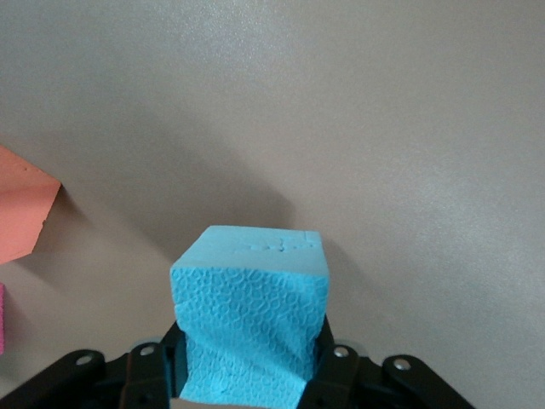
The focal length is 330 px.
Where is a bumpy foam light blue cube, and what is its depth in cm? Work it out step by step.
Location: (250, 285)
Opposite edges: (175, 311), (323, 321)
Size in the image = sqrt((323 - 175)^2 + (321 - 311)^2) = 148 px
Real size ≈ 5.5 cm
Depth = focal length * real size / size in the image = 330 * 5.5 / 148 = 12.3 cm
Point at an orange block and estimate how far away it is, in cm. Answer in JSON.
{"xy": [29, 191], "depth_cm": 19.3}
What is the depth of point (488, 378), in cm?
22.0
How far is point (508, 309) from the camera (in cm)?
20.8
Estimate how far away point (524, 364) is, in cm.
21.5
